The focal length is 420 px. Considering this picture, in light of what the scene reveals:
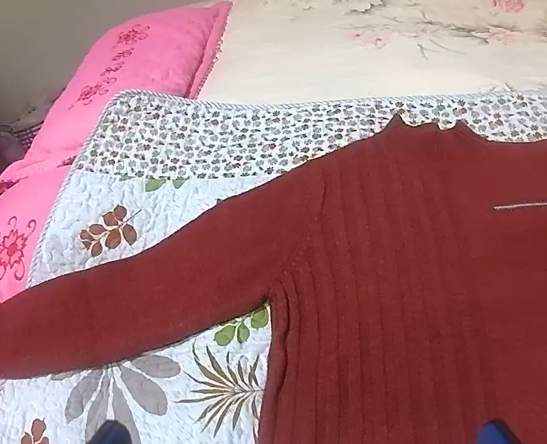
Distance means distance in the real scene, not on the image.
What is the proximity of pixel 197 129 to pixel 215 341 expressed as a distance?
36.4 centimetres

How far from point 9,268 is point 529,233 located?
2.192 ft

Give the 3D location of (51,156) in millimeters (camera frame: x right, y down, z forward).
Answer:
(-379, -130, 638)

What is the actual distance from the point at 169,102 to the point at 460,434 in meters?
0.629

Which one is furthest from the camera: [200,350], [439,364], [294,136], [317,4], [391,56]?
[317,4]

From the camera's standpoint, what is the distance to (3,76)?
1.944 m

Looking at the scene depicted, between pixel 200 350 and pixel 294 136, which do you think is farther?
pixel 294 136

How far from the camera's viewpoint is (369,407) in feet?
1.140

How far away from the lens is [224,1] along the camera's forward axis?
109.4cm

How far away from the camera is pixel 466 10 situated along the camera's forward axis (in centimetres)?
82.5

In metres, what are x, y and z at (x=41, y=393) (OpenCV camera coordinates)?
(-0.270, 0.179, 0.388)

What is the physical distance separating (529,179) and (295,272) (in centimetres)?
32.9

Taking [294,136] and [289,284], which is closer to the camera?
[289,284]

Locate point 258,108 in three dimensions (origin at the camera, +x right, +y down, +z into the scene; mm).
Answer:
(-27, -189, 668)

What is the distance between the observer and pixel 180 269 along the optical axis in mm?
490

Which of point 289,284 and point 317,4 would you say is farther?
point 317,4

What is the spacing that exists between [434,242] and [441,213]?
43mm

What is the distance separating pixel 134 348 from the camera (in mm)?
431

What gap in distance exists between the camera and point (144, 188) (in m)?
0.582

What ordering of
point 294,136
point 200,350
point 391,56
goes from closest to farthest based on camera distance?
point 200,350
point 294,136
point 391,56

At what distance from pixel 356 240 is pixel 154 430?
30.2 centimetres

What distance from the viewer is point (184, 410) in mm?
374

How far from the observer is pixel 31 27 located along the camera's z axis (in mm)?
1758
